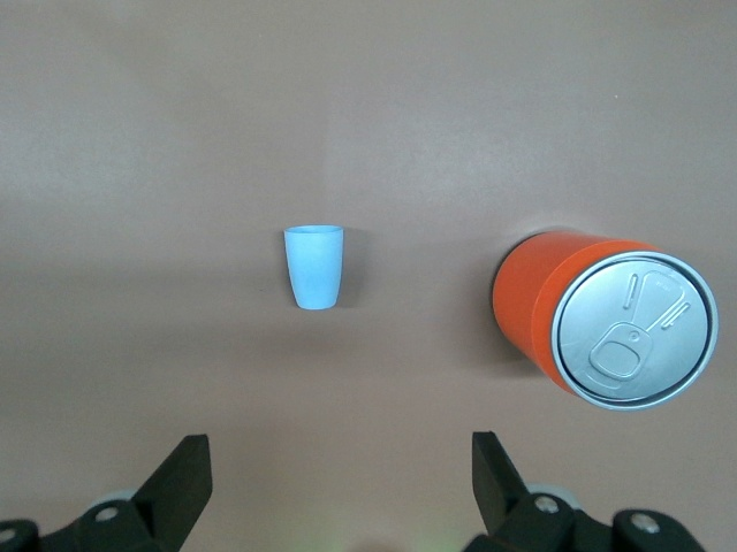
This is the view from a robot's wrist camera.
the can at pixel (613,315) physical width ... 0.17 metres.
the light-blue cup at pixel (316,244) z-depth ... 0.57 metres.
